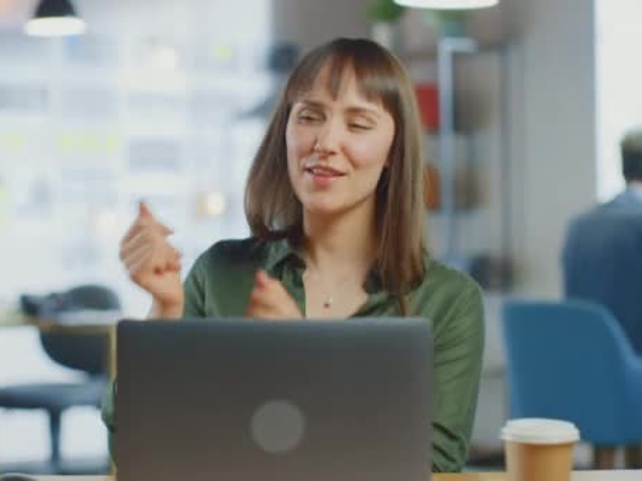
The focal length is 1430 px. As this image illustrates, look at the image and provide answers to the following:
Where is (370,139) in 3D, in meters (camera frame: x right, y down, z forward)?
(0.08, -0.15, 2.19)

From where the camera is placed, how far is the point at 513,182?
7.15 metres

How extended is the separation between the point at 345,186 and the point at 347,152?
0.05 m

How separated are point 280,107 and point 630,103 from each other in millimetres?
4355

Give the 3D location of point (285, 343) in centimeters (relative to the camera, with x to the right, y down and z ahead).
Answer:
(-4, 11, 153)

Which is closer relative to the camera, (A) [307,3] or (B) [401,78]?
(B) [401,78]

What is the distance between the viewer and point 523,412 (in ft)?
16.2

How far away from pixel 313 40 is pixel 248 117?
0.65 m

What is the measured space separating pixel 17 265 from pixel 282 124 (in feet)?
16.7

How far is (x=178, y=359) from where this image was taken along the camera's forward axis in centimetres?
153

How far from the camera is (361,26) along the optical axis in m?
7.90

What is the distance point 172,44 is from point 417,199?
5.30 metres

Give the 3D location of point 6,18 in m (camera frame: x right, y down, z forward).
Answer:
(-1.57, -1.11, 7.11)

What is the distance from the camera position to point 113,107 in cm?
730

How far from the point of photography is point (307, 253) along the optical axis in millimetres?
2340

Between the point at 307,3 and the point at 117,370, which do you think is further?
the point at 307,3

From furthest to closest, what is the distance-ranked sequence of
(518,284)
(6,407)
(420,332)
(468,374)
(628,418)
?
(518,284)
(6,407)
(628,418)
(468,374)
(420,332)

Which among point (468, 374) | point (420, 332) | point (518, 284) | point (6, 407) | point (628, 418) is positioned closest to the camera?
point (420, 332)

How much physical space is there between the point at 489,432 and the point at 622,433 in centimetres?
264

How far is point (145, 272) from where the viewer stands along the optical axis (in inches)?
75.4

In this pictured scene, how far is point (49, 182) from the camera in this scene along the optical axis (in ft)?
23.6

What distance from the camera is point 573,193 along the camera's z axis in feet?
21.8
